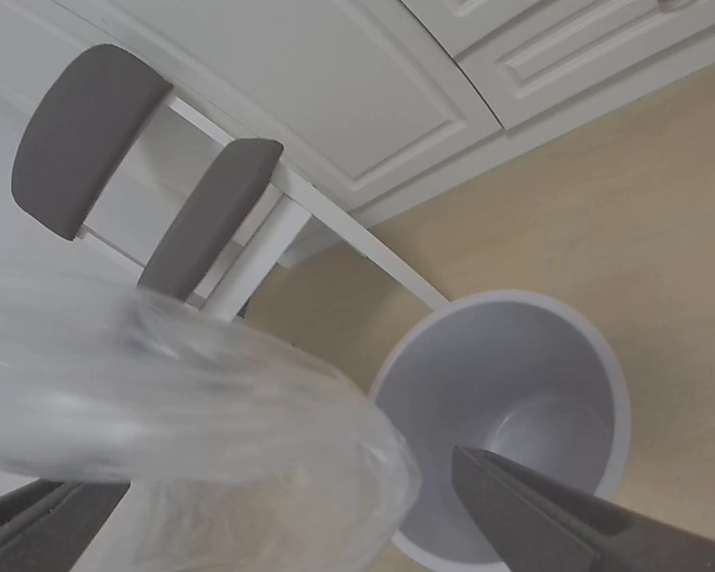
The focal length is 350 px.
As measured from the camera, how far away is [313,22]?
490 millimetres

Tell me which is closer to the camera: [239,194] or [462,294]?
[239,194]

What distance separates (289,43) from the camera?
522 millimetres

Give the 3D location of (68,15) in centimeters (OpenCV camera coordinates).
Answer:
(-53.6, -54.3, 42.7)

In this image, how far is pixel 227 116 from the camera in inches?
25.96

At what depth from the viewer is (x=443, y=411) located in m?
0.401

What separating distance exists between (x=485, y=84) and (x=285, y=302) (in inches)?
31.29

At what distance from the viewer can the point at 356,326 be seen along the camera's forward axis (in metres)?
0.790

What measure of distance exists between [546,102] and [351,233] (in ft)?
1.491

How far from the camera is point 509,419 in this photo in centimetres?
45.5

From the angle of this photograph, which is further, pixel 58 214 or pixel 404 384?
pixel 58 214

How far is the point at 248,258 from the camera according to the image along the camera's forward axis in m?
0.391

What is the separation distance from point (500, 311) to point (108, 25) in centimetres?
79.9

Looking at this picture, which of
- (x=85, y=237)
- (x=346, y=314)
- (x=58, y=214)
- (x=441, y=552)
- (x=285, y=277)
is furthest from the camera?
(x=285, y=277)

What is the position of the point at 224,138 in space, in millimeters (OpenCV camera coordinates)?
(-249, -289, 619)

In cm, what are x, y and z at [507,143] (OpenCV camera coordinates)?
(30.6, -27.6, 66.3)

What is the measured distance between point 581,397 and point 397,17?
0.588 metres

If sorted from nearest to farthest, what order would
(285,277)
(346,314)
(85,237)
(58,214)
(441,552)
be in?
(441,552) < (58,214) < (85,237) < (346,314) < (285,277)

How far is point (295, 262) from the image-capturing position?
1.136 metres

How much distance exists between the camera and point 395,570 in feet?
1.461

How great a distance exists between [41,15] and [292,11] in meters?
0.538

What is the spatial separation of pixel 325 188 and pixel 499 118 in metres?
0.410

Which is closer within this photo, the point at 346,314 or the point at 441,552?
the point at 441,552
